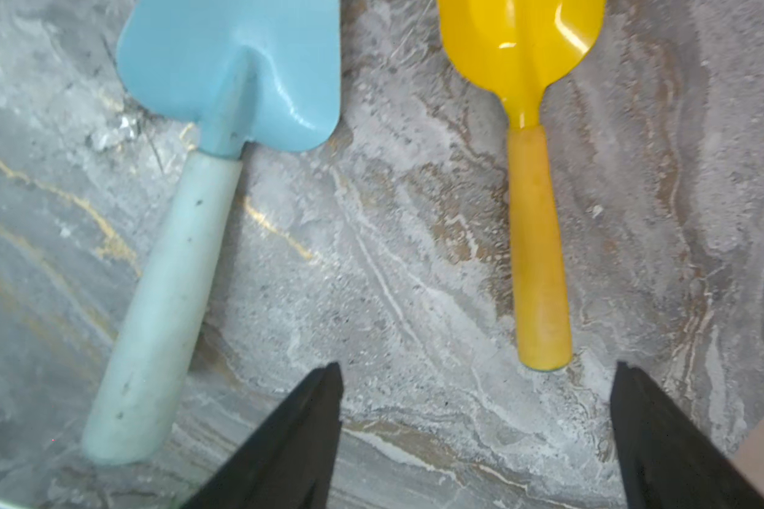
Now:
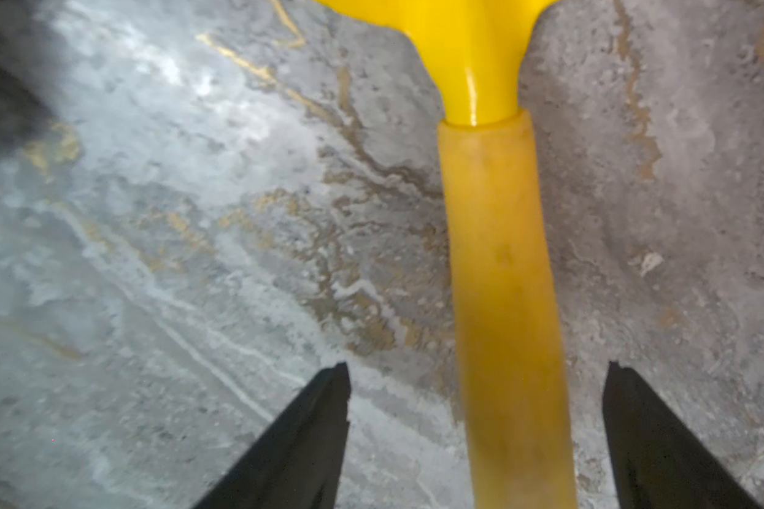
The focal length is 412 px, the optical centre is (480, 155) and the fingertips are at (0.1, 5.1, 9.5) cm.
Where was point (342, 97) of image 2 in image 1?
[464, 120]
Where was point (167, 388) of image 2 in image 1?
[348, 282]
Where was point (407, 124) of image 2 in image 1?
[489, 133]
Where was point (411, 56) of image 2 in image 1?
[495, 103]
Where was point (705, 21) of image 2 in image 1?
[608, 93]
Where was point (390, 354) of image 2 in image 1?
[467, 264]
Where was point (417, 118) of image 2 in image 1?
[493, 131]
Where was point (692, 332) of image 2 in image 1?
[622, 256]
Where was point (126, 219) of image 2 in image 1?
[359, 176]
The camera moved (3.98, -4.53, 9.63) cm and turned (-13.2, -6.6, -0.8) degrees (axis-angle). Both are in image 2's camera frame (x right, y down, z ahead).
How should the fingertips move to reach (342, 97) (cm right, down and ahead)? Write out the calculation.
Same point in image 1: (464, 120)
Lens distortion: small
Without the rotation = (464, 120) rotated by (13.2, 6.6, 0.8) degrees = (513, 20)
Parallax in x = 513 - 342 = 171 px
Pixels from centre = 513 - 480 = 33 px
Depth = (focal length · move right - pixels from centre · move ahead) / parallax = (412 · 3.98 - 33 · 9.63) / 171 = (1639.76 - 317.79) / 171 = 1321.97 / 171 = 7.7 cm
Right of the camera = (x - centre x) · depth / focal length = (342 - 480) · 7.7 / 412 = -2.6 cm
Down from the camera = (y - centre y) · depth / focal length = (97 - 155) · 7.7 / 412 = -1.1 cm
From the fingertips = (right, down, depth) - fingertips = (-2.6, -1.1, 7.7) - (0.1, 5.1, 9.5) = (-2.7, -6.2, -1.8) cm
Between the fingers? no
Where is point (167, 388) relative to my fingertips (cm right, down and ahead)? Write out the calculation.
Same point in image 1: (348, 282)
Lens distortion: small
Without the rotation = (348, 282) rotated by (13.2, 6.6, 0.8) degrees = (402, 180)
Parallax in x = 402 - 167 = 235 px
Pixels from centre = 402 - 480 = -78 px
Depth = (focal length · move right - pixels from centre · move ahead) / parallax = (412 · 3.98 - (-78) · 9.63) / 235 = (1639.76 - (-751.14)) / 235 = 2390.9 / 235 = 10.2 cm
Right of the camera ≈ -7.7 cm
Down from the camera ≈ 5.4 cm
From the fingertips = (right, down, depth) - fingertips = (-7.7, 5.4, 10.2) - (0.1, 5.1, 9.5) = (-7.8, 0.3, 0.7) cm
Between the fingers? no
